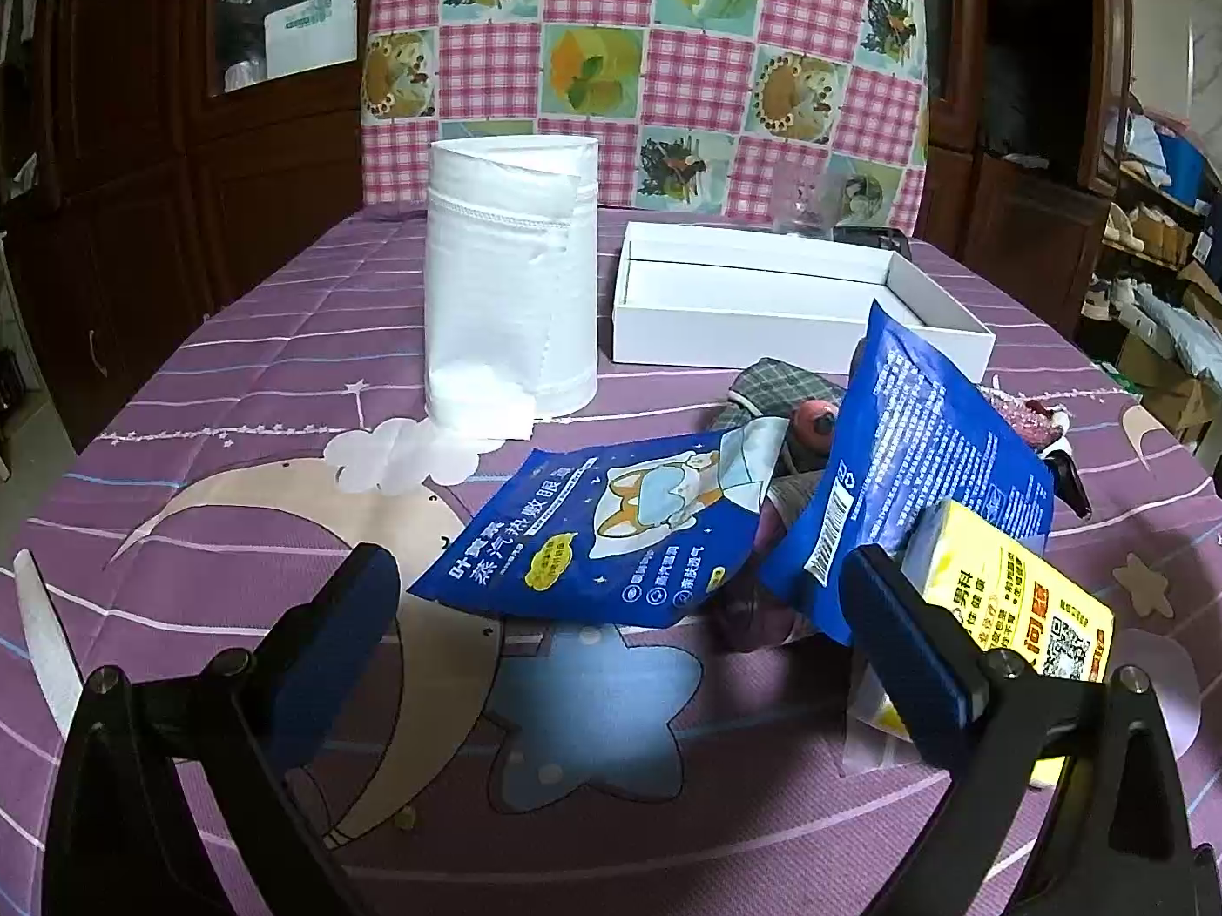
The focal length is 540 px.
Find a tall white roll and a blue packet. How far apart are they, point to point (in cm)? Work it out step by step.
Tall white roll: pixel (510, 204), depth: about 21.5 cm
Blue packet: pixel (631, 530), depth: about 16.8 cm
Difference across the image: about 13.5 cm
Depth difference = 21.5 - 16.8 = 4.7 cm
Distance = sqrt(difference across the image^2 + depth difference^2) = sqrt(13.5^2 + 4.7^2) = 14.3 cm
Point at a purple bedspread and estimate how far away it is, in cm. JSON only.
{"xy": [685, 798], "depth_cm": 12.3}
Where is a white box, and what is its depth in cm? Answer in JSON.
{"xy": [699, 294], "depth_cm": 43.1}
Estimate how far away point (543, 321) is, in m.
0.251
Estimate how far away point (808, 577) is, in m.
0.126
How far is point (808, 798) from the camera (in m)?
0.119
